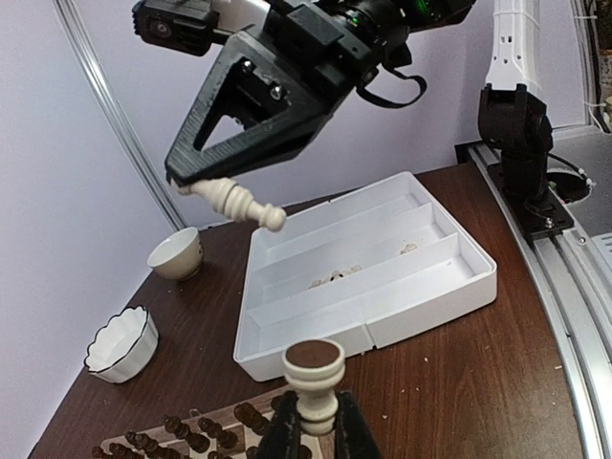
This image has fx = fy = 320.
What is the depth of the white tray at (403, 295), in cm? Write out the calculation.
Real span ≈ 27.0 cm
Opposite edges: (239, 319), (466, 231)
Span in the image = sqrt((466 - 239)^2 + (319 - 231)^2) = 243 px
Distance = focal length * real span / span in the image = 320 * 27.0 / 243 = 35.6 cm
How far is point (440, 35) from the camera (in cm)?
46.4
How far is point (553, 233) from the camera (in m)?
0.304
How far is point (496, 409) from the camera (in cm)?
19.9
